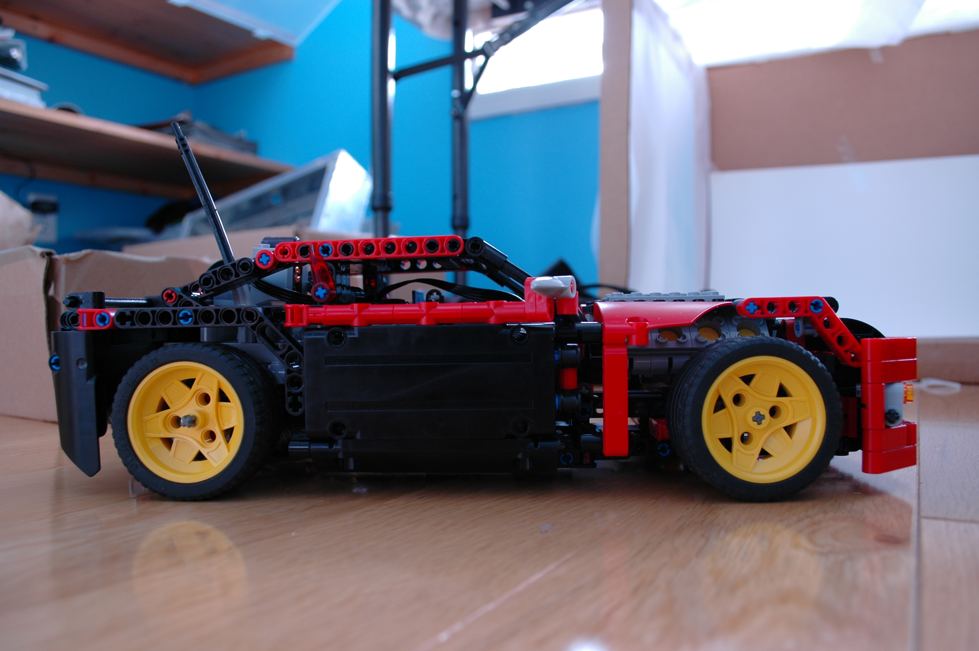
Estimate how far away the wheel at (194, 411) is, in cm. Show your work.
Endpoints: (111, 419), (278, 419)
True size ~ 6.2 cm
Apparent size = 278 - 111 = 167 px
Focal length ~ 730 px
Depth = focal length * true size / apparent size = 730 * 6.2 / 167 = 27.1 cm
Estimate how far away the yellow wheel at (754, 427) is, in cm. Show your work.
Endpoints: (668, 417), (842, 417)
True size ~ 6.2 cm
Apparent size = 842 - 668 = 174 px
Depth = focal length * true size / apparent size = 730 * 6.2 / 174 = 26.0 cm
